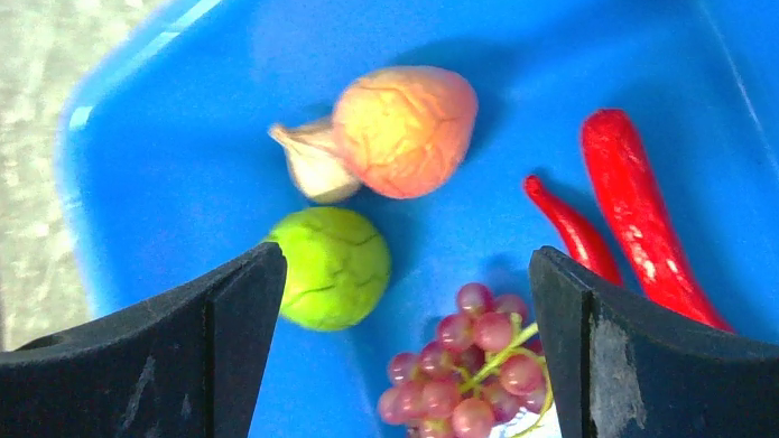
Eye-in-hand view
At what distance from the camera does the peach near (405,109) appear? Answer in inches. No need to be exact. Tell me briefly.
The peach near (405,109) is at a depth of 8 inches.
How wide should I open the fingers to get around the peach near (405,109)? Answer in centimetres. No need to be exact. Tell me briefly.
The physical width of the peach near (405,109) comes out to 6 centimetres.
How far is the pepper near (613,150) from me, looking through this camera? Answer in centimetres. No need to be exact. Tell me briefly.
The distance from the camera to the pepper near (613,150) is 20 centimetres.
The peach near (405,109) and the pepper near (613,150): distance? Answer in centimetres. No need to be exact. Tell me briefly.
The distance of the peach near (405,109) from the pepper near (613,150) is about 9 centimetres.
